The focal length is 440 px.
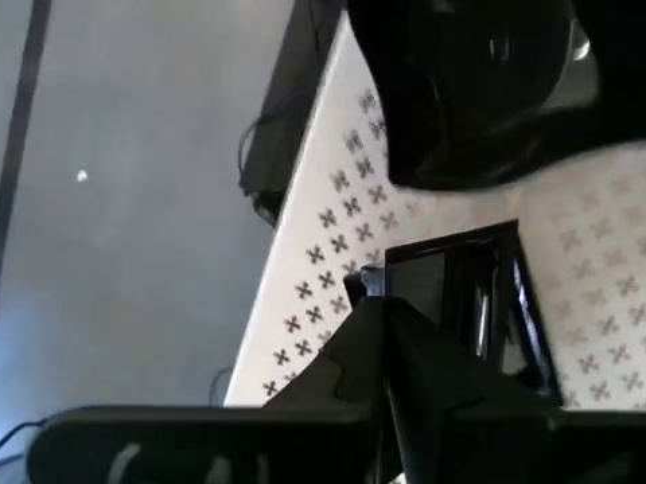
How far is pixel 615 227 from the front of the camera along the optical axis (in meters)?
0.14

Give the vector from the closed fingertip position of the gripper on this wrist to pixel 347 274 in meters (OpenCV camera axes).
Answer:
(-0.007, -0.007, 0.066)

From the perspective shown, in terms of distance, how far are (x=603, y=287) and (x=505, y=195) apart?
47 millimetres

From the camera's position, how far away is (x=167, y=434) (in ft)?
0.12

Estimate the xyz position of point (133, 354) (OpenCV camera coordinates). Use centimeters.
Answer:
(-62.7, 37.5, 148.4)

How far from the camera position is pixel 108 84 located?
4.569 ft

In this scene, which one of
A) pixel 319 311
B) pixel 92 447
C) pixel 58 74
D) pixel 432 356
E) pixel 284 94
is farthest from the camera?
pixel 58 74

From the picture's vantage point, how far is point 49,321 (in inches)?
61.98

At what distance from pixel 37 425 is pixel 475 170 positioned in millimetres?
1968

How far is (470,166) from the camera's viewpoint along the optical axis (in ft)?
0.44

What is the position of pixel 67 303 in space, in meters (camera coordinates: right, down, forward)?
(-0.872, 0.211, 1.540)

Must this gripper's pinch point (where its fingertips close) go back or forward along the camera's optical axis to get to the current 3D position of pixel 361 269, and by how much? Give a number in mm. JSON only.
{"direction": "forward", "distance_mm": 53}

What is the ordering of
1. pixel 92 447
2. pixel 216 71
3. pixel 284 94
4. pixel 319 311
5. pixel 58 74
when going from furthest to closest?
pixel 58 74
pixel 216 71
pixel 284 94
pixel 319 311
pixel 92 447

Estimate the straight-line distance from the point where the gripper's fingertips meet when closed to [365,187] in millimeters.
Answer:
73

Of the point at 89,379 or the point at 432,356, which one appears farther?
the point at 89,379

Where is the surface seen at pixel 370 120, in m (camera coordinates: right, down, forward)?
(0.018, -0.046, 0.165)

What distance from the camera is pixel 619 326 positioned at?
14.7 centimetres

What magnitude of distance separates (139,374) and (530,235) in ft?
5.13

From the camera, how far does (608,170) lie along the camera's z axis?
143 millimetres

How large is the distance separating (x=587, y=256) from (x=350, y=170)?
0.09m

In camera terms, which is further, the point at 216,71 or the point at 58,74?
the point at 58,74

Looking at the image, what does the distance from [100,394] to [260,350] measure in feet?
5.32

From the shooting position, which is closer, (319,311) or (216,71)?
(319,311)

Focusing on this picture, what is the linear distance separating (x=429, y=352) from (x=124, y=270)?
153.2 cm

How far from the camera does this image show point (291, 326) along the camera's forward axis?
0.18 meters

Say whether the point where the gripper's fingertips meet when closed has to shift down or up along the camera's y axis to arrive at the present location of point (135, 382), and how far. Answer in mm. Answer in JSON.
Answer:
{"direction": "down", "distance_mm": 454}

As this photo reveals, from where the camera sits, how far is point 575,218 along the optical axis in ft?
0.48
